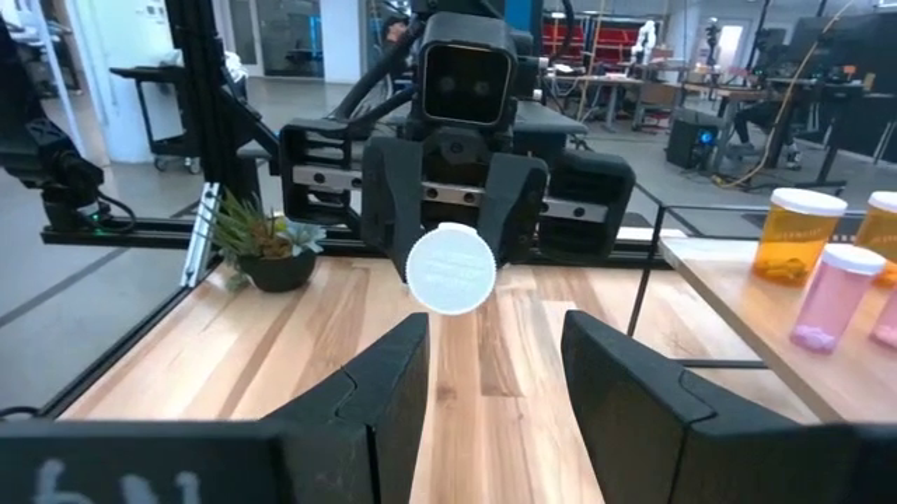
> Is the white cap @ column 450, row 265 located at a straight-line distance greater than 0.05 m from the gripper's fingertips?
No.
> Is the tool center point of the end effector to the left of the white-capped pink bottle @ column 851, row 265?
Yes.
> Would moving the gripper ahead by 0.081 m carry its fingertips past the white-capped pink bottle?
No.
